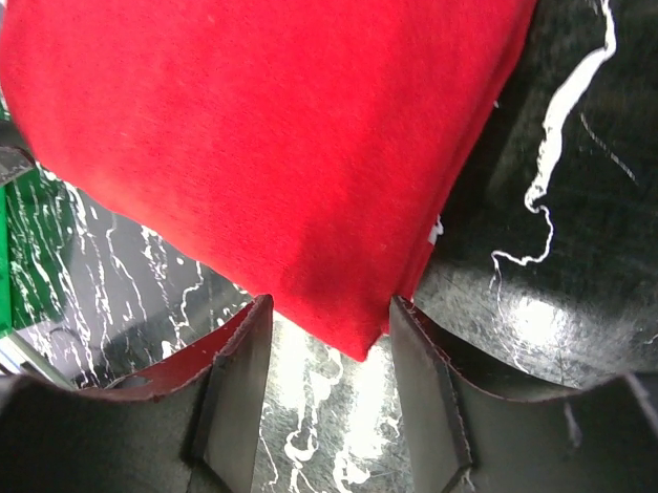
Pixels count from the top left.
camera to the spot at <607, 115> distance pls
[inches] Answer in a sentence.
The camera sees the spot at <607, 115> at a depth of 4.5 inches.
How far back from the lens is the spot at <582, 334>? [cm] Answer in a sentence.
The camera is separated from the spot at <582, 334> by 13.9 centimeters.
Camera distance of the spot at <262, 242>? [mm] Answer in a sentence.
Relative to the camera, the spot at <262, 242> sits at a depth of 158 millimeters.
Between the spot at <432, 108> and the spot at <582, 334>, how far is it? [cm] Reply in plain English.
Straight-line distance, the spot at <582, 334> to the spot at <432, 108>: 9.3 centimeters.
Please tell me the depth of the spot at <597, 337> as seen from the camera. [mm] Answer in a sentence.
From the viewpoint of this photo, the spot at <597, 337> is 137 millimeters away.
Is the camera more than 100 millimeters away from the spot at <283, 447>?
Yes.
